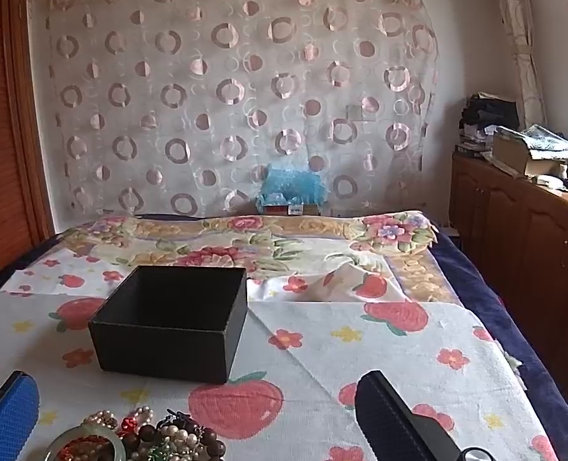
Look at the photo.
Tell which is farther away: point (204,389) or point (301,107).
point (301,107)
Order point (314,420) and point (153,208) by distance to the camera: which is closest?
point (314,420)
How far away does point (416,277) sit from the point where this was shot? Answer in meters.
1.15 metres
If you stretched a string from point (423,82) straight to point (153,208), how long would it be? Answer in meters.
1.78 metres
